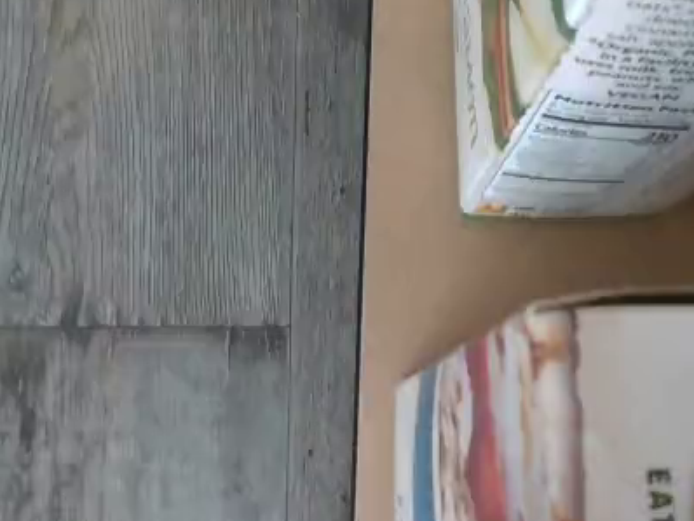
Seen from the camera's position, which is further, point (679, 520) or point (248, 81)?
point (248, 81)

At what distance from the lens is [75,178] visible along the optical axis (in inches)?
16.17

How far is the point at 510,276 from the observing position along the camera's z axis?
320 millimetres

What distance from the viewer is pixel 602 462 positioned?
0.366 ft

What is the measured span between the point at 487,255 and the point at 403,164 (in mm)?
39

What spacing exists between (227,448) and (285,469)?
2.2 centimetres

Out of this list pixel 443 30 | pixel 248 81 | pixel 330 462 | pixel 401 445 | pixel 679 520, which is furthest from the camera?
pixel 248 81

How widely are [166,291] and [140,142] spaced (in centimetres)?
5.9

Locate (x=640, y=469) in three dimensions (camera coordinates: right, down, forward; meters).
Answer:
(0.032, 0.023, 0.111)

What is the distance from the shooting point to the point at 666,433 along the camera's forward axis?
0.11m

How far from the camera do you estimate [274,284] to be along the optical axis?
0.40m

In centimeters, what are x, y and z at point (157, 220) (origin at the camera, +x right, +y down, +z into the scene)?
(-7.1, -1.5, 40.7)

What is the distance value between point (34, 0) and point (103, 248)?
10.3 centimetres

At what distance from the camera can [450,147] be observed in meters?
0.33

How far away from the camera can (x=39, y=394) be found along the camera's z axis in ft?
1.30

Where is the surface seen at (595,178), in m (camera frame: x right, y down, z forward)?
(0.064, -0.021, 0.267)

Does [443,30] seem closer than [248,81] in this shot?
Yes

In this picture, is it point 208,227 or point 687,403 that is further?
point 208,227

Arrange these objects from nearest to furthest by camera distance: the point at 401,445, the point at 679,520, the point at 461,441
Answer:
the point at 679,520 → the point at 461,441 → the point at 401,445

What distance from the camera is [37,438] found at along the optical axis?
39.3 centimetres

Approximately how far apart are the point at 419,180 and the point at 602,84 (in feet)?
0.45

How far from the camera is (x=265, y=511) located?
0.39 meters

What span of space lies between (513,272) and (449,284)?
0.02 meters
